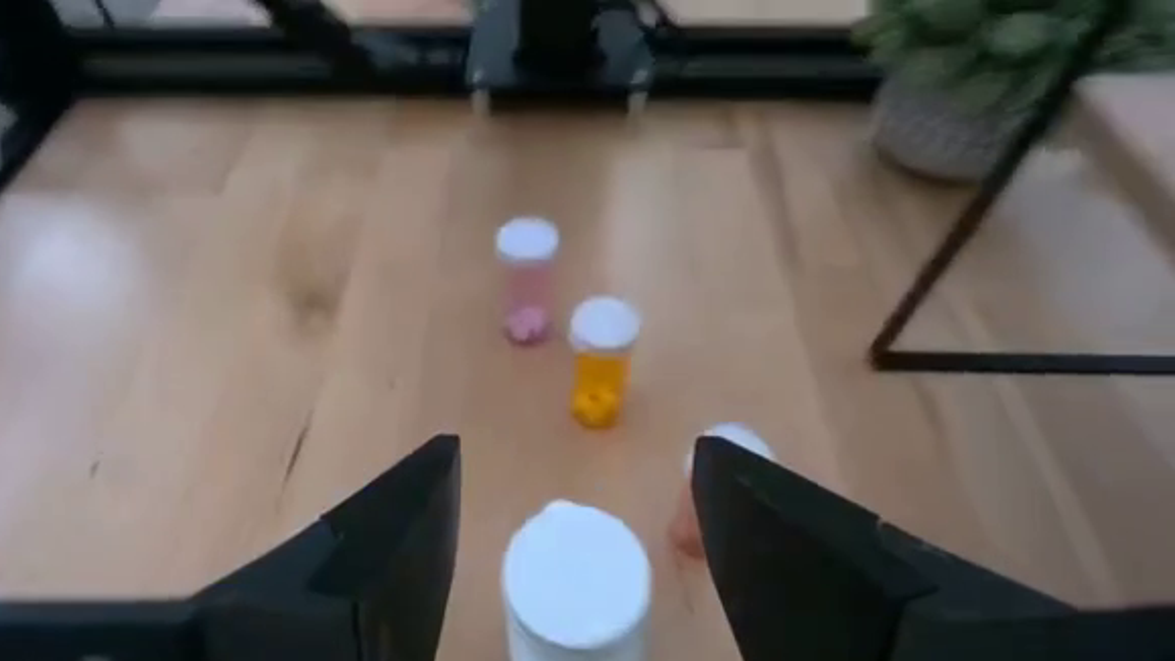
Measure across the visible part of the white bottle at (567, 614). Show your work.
Real size ≈ 3.6 cm
Edges: (506, 614), (646, 614)
Size in pixels = 646 - 506 = 140 px
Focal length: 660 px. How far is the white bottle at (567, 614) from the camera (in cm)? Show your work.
Distance from the camera = focal length * real size / size in pixels = 660 * 3.6 / 140 = 17.0 cm
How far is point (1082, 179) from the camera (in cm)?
40.2
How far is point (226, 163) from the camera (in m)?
0.431
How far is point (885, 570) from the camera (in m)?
0.065
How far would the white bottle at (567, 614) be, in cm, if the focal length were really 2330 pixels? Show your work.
Distance from the camera = focal length * real size / size in pixels = 2330 * 3.6 / 140 = 59.9 cm
